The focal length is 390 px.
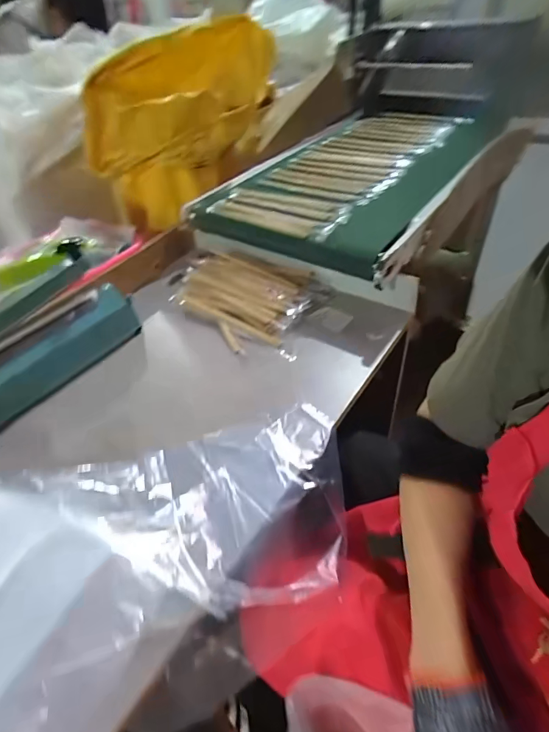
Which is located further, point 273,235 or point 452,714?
point 273,235

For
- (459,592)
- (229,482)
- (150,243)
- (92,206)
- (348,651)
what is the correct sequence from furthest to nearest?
(92,206), (150,243), (229,482), (348,651), (459,592)

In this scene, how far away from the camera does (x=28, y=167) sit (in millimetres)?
919

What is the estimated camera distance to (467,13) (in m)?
1.092

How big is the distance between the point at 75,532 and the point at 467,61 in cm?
130.9

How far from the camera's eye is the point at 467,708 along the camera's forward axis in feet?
0.846

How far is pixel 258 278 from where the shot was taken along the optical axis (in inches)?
26.69

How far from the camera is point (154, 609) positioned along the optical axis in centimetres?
36.1

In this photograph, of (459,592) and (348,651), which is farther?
(348,651)

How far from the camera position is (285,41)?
1452 mm

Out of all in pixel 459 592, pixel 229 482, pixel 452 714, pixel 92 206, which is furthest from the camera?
pixel 92 206

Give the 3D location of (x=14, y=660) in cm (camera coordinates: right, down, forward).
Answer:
(-21.2, 24.0, 31.9)

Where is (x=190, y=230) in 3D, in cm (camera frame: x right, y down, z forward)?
(-16.5, -26.7, 77.0)

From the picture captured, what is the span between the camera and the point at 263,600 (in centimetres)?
37.9

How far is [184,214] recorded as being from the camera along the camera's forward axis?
750mm

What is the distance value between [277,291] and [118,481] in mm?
373

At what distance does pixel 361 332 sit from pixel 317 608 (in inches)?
15.42

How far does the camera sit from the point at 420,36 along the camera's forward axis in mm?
1029

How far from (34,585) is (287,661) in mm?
244

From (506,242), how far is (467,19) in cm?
70.1

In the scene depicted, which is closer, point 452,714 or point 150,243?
point 452,714

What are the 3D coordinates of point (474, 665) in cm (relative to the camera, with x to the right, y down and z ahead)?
(13.8, 20.8, 27.0)

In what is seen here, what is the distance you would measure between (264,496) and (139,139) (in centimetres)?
70.4
